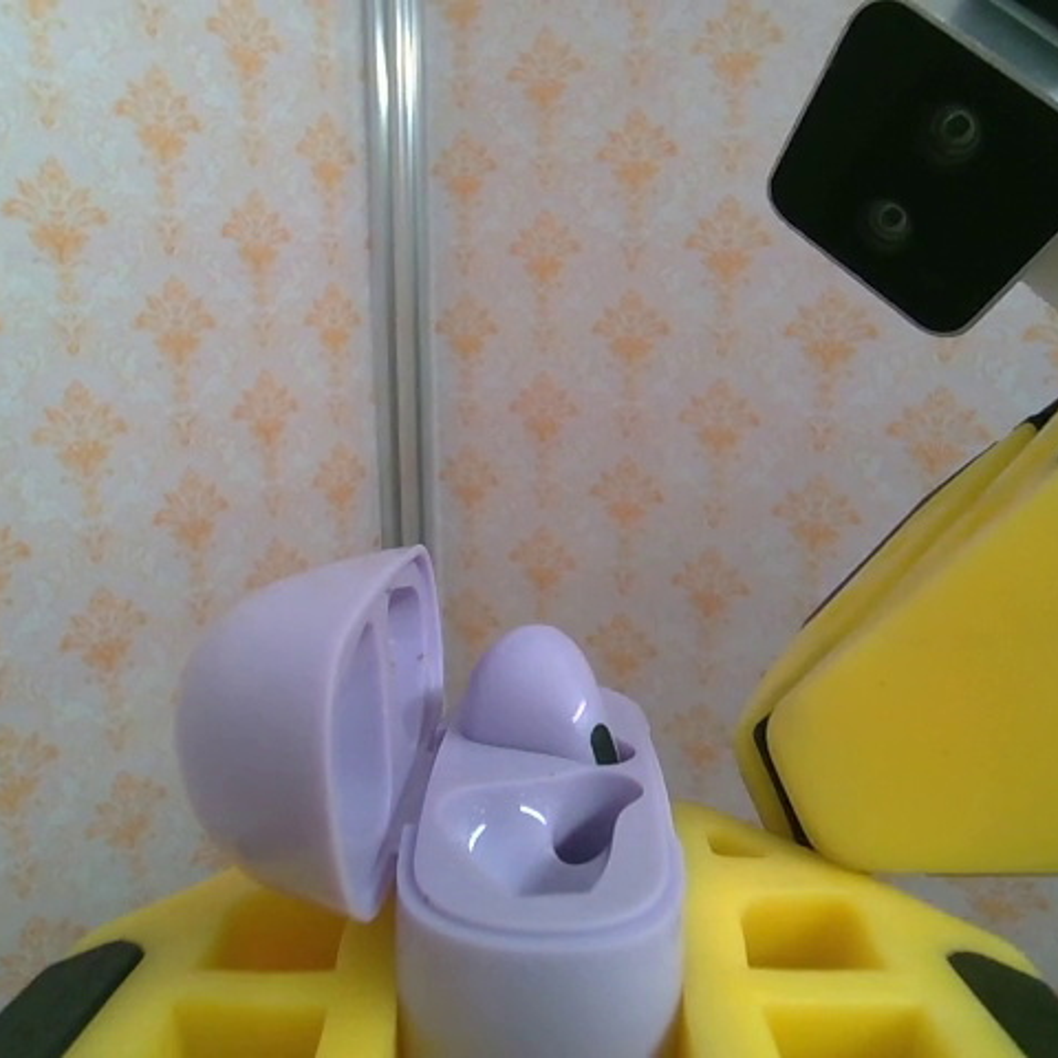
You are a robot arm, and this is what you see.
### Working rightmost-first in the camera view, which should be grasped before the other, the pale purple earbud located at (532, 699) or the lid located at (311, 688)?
the pale purple earbud

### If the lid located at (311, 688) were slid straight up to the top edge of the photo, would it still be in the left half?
yes

